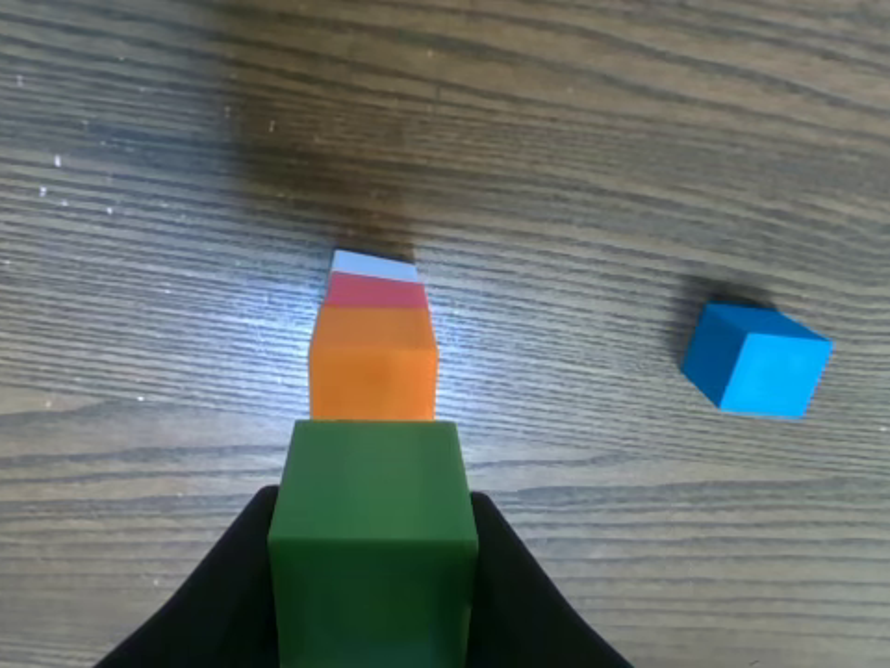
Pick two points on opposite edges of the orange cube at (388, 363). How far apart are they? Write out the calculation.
Real size ~ 2.5 cm
Endpoints: (310, 363), (436, 363)
Apparent size = 436 - 310 = 126 px
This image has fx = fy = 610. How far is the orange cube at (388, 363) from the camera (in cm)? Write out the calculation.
Distance = focal length * real size / apparent size = 610 * 2.5 / 126 = 12.1 cm
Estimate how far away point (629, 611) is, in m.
0.247
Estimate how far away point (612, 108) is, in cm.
17.5
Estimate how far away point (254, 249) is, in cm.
19.2
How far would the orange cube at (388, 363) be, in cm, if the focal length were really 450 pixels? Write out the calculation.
Distance = focal length * real size / apparent size = 450 * 2.5 / 126 = 8.9 cm
